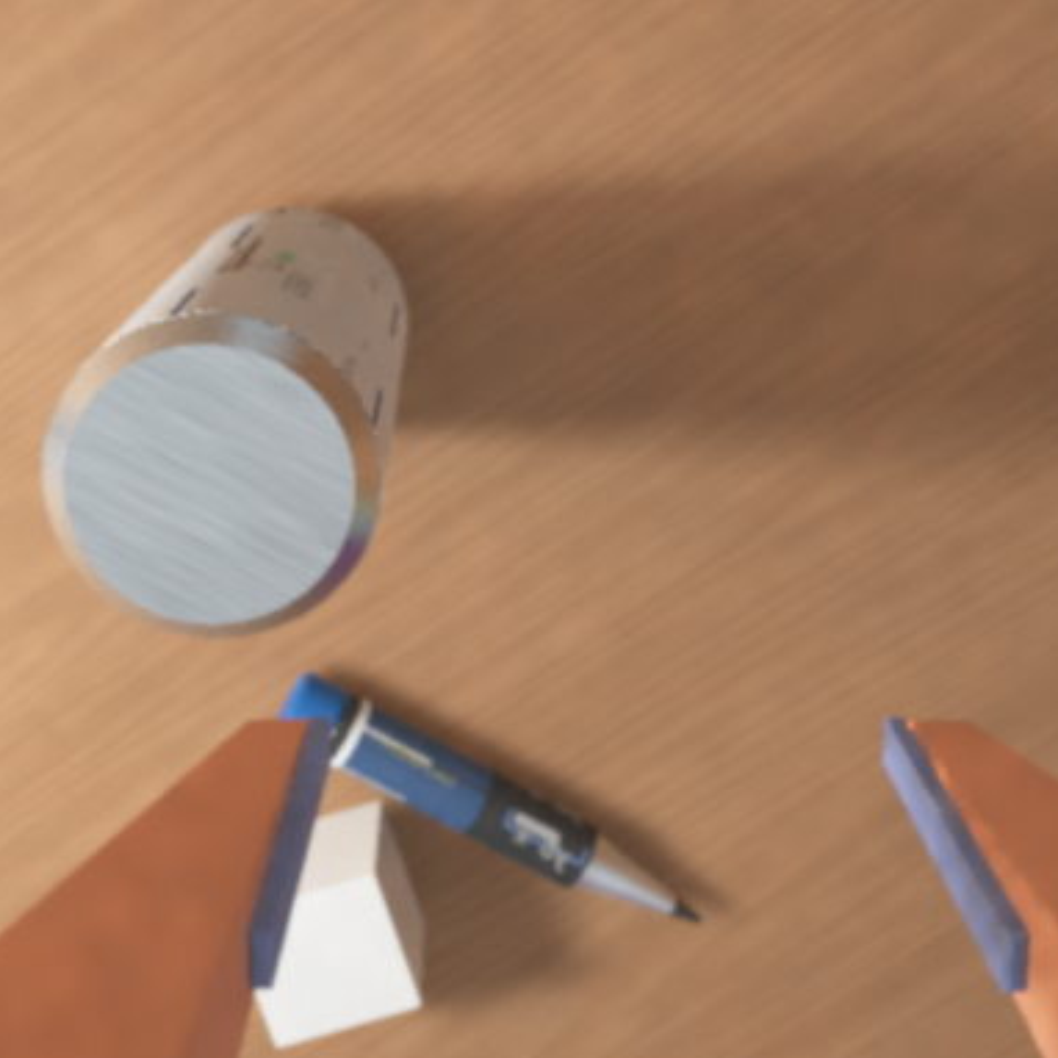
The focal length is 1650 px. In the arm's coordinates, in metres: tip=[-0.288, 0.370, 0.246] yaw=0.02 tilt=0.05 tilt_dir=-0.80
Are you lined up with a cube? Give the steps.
Cube: pixel (347, 931)
Going straight down, the gripper lands at: (515, 278)
Error right in the image ≈ -0.040 m
Error up in the image ≈ -0.146 m
Image right, in the arm's axes = (cos(yaw), sin(yaw)) = (cos(0.02), sin(0.02)) = (1.000, 0.020)
Image up, in the arm's axes = (-sin(yaw), cos(yaw)) = (-0.020, 1.000)
Move = error right · image right + error up · image up = -0.040 · (1.000, 0.020) + (-0.146) · (-0.020, 1.000) = (-0.037, -0.147) m
New position = tip + move = (-0.288, 0.370) + (-0.037, -0.147) = (-0.325, 0.223) m
Distance to move = √((-0.037)² + (-0.147)²) = 0.152 m
Lined up (within 0.02 m)? 0.152 ≥ 0.02, so no
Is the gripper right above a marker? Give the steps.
Marker: pixel (474, 799)
Going straight down, the gripper lands at: (515, 278)
Error right in the image ≈ -0.010 m
Error up in the image ≈ -0.123 m
Image right, in the arm's axes = (cos(yaw), sin(yaw)) = (cos(0.02), sin(0.02)) = (1.000, 0.020)
Image up, in the arm's axes = (-sin(yaw), cos(yaw)) = (-0.020, 1.000)
Move = error right · image right + error up · image up = -0.010 · (1.000, 0.020) + (-0.123) · (-0.020, 1.000) = (-0.008, -0.123) m
New position = tip + move = (-0.288, 0.370) + (-0.008, -0.123) = (-0.296, 0.247) m
Distance to move = √((-0.008)² + (-0.123)²) = 0.123 m
Lined up (within 0.02 m)? 0.123 ≥ 0.02, so no
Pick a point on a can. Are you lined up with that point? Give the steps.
Can: pixel (236, 430)
Going straight down, the gripper lands at: (515, 278)
Error right in the image ≈ -0.047 m
Error up in the image ≈ 0.000 m
Image right, in the arm's axes = (cos(yaw), sin(yaw)) = (cos(0.02), sin(0.02)) = (1.000, 0.020)
Image up, in the arm's axes = (-sin(yaw), cos(yaw)) = (-0.020, 1.000)
Move = error right · image right + error up · image up = -0.047 · (1.000, 0.020) + 0.000 · (-0.020, 1.000) = (-0.047, -0.001) m
New position = tip + move = (-0.288, 0.370) + (-0.047, -0.001) = (-0.335, 0.369) m
Distance to move = √((-0.047)² + (-0.001)²) = 0.047 m
Lined up (within 0.02 m)? 0.047 ≥ 0.02, so no
